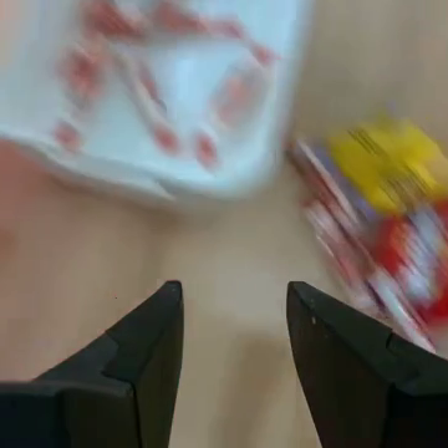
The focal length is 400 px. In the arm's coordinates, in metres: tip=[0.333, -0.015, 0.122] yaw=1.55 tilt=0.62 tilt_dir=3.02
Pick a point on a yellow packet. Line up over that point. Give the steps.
Yellow packet: pixel (391, 161)
Where the gripper would land: (203, 319)
Error right in the image ≈ 0.107 m
Error up in the image ≈ 0.087 m
Image right, in the arm's axes = (cos(yaw), sin(yaw)) = (cos(1.55), sin(1.55)) = (0.021, 1.000)
Image up, in the arm's axes = (-sin(yaw), cos(yaw)) = (-1.000, 0.021)
Move = error right × image right + error up × image up = 0.107 × (0.021, 1.000) + 0.087 × (-1.000, 0.021) = (-0.085, 0.109) m
Target = tip + move = (0.333, -0.015) + (-0.085, 0.109) = (0.248, 0.094) m
Length of the move = √((-0.085)² + 0.109²) = 0.138 m
Lined up already (within 0.02 m)? 0.138 ≥ 0.02, so no
